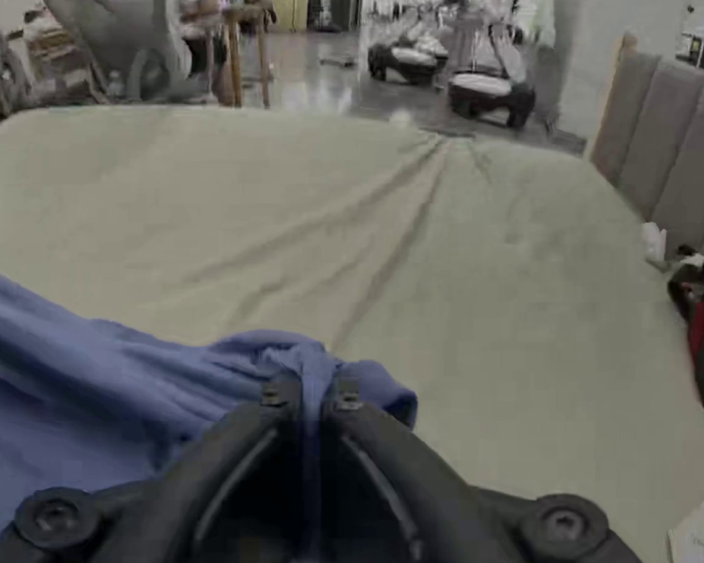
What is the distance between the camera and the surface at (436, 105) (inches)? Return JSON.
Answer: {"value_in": 105.4}
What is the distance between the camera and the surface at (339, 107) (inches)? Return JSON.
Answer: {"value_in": 95.5}
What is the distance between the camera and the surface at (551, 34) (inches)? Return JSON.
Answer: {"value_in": 90.1}
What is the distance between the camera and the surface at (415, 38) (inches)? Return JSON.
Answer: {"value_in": 118.3}
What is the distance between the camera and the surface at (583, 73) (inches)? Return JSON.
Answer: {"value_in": 80.9}
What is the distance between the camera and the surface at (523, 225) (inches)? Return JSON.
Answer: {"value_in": 21.2}
